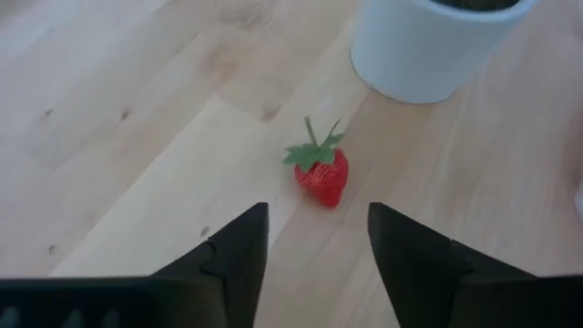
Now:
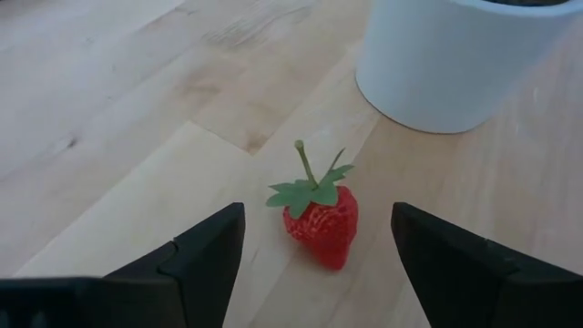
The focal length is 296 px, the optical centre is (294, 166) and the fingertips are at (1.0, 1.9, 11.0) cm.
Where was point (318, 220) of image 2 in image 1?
[320, 174]
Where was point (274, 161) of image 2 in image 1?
[285, 127]
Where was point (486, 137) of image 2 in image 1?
[453, 107]
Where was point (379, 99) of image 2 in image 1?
[369, 75]
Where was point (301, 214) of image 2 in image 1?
[308, 169]
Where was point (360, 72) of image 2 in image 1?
[354, 50]
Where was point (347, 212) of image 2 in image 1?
[341, 168]
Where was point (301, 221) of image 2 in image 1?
[308, 174]
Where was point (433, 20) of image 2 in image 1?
[410, 19]
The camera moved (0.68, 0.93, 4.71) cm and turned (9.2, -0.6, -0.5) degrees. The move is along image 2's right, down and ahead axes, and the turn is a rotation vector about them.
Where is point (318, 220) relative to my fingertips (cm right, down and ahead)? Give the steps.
Match in image 1: (320, 174)
Lens distortion: small
Corrected for the turn = (320, 174) rotated by (-9.2, 0.6, 0.5) degrees = (323, 222)
Disparity in x = 323 - 318 = 5 px, too small to triangulate
Depth by eye: about 11.4 cm
Right of the camera = (x - centre x) * depth / focal length = (318 - 294) * 11.4 / 296 = 0.9 cm
Down from the camera = (y - centre y) * depth / focal length = (220 - 166) * 11.4 / 296 = 2.1 cm
Offset = (right, down, depth) - fingertips = (0.9, 2.1, 11.4) - (1.0, 1.9, 11.0) = (-0.1, 0.2, 0.4) cm
Between the fingers? yes
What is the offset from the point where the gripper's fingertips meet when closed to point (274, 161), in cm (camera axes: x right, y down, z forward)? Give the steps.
Match in image 1: (285, 127)
Lens distortion: small
Corrected for the turn = (285, 127) rotated by (-9.2, 0.6, 0.5) degrees = (288, 175)
Disparity in x = 288 - 274 = 14 px
Pixels from centre = 288 - 294 = -6 px
Depth = (focal length * move right - pixels from centre * move ahead) / disparity = (296 * 0.68 - (-6) * 4.71) / 14 = (201.28 - (-28.26)) / 14 = 229.54 / 14 = 16.4 cm
Right of the camera = (x - centre x) * depth / focal length = (274 - 294) * 16.4 / 296 = -1.1 cm
Down from the camera = (y - centre y) * depth / focal length = (161 - 166) * 16.4 / 296 = -0.3 cm
Offset = (right, down, depth) - fingertips = (-1.1, -0.3, 16.4) - (1.0, 1.9, 11.0) = (-2.1, -2.2, 5.4) cm
Between the fingers? no
